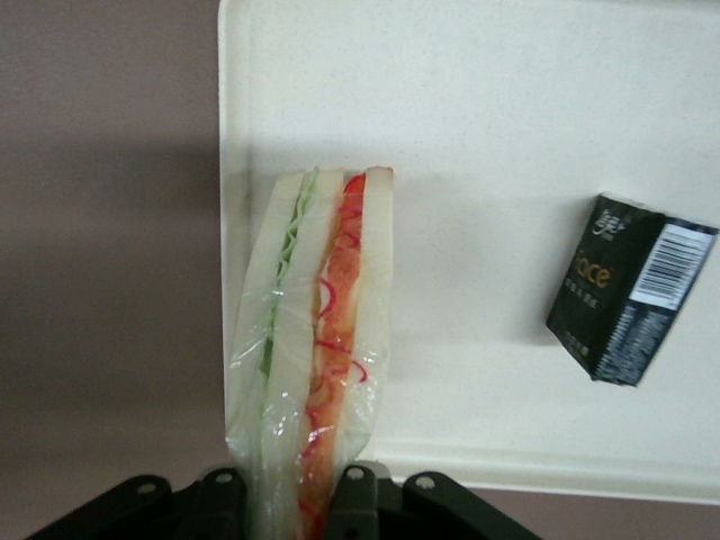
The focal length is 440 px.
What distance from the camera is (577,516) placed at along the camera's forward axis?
28.3 centimetres

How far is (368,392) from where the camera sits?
119 millimetres

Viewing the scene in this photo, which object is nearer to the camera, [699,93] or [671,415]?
[699,93]

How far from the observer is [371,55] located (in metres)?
0.197

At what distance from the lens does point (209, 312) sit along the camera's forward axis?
241mm

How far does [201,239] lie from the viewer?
8.97 inches

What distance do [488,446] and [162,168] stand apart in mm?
242

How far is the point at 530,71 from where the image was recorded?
198mm

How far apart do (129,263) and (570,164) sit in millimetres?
232

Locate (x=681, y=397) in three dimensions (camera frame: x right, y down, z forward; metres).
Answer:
(0.185, 0.071, 0.253)

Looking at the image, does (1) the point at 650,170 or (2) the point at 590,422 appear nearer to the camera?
(1) the point at 650,170

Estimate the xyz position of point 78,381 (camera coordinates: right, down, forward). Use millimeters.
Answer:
(-169, 63, 257)

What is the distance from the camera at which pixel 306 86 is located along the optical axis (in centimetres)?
20.2

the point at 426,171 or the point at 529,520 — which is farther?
the point at 529,520

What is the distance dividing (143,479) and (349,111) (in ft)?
0.551

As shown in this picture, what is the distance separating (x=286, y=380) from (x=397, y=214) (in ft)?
0.414

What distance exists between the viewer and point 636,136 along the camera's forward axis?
0.207 meters

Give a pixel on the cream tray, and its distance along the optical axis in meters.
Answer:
[485, 135], 0.208 meters

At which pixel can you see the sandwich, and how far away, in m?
(320, 336), 0.121 m
